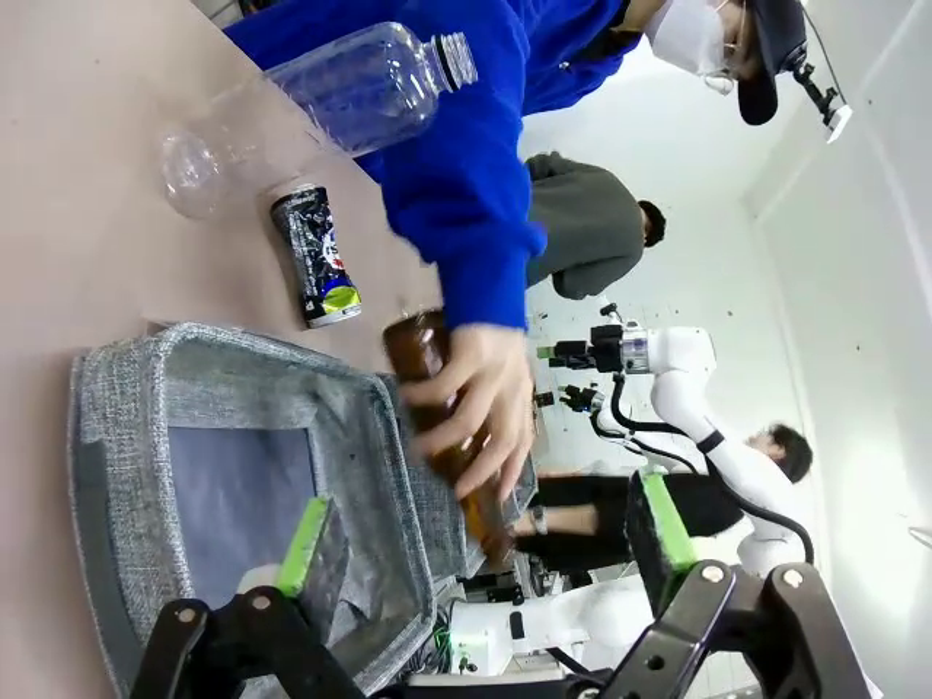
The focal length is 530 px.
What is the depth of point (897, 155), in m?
1.616
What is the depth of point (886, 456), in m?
2.277
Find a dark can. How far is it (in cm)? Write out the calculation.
Pixel: (318, 255)
Edge pixels: (293, 191), (335, 322)
Size in the image = sqrt((335 - 293)^2 + (322 - 191)^2) = 138 px
True size ≈ 12.6 cm
Distance from the camera = focal length * true size / size in the image = 530 * 12.6 / 138 = 48.4 cm
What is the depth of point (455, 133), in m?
0.389
